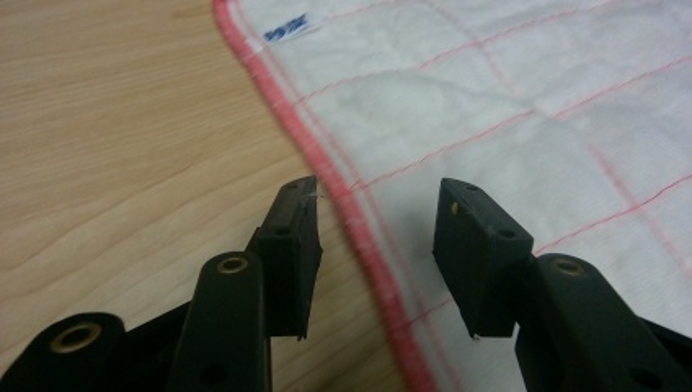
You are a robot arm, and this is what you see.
Looking at this photo, what's the depth of the small blue tag at (x=286, y=28) (cm)? Use a full sentence. -> The small blue tag at (x=286, y=28) appears at a camera distance of 16.9cm.
Which lies at a shorter distance from the camera: the spot at pixel (x=206, y=79) or the spot at pixel (x=604, y=211)? Use a full sentence. -> Of the spot at pixel (x=206, y=79) and the spot at pixel (x=604, y=211), the lower depth value goes to the spot at pixel (x=604, y=211).
how far away is the spot at pixel (x=106, y=170) from the camera in this shot
[cm] Use a full sentence. -> From the viewpoint of this photo, the spot at pixel (x=106, y=170) is 12.7cm away.
The spot at pixel (x=495, y=304) and the spot at pixel (x=480, y=97): which is further from the camera? Use a full sentence. -> Of the spot at pixel (x=495, y=304) and the spot at pixel (x=480, y=97), the more remote from the camera is the spot at pixel (x=480, y=97).
Quick check: how far is the spot at pixel (x=480, y=97) from the small blue tag at (x=286, y=28) (cm)? Use a full sentence. -> The real-world distance between the spot at pixel (x=480, y=97) and the small blue tag at (x=286, y=28) is approximately 9.6cm.
Looking at this photo, what's the depth of the spot at pixel (x=77, y=200) (cm)? Use a full sentence. -> The spot at pixel (x=77, y=200) lies at roughly 12.1cm from the camera.
So how far away from us is the spot at pixel (x=154, y=356) in this picture (cm)? Use a full sentence. -> The camera is separated from the spot at pixel (x=154, y=356) by 6.2cm.
How far from the spot at pixel (x=106, y=170) is the spot at pixel (x=206, y=79) (cm)? Use a full sentence. -> The 3D distance between the spot at pixel (x=206, y=79) and the spot at pixel (x=106, y=170) comes to 5.4cm.
